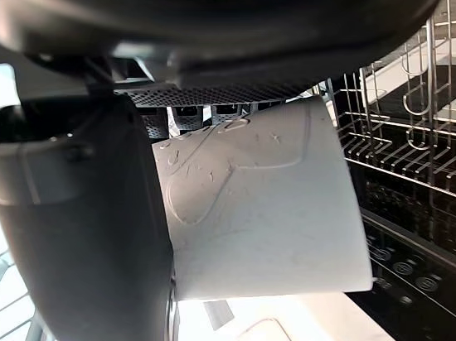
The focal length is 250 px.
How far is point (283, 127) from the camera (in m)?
0.085
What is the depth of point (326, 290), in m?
0.084
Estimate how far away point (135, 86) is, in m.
0.066
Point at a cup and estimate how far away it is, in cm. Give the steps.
Pixel: (266, 209)
Edges: (246, 117), (277, 294)
Span in pixels = sqrt((277 - 246)**2 + (294 - 117)**2) = 180 px
Physical span ~ 6.2 cm
Depth = focal length * physical span / span in pixels = 250 * 6.2 / 180 = 8.6 cm
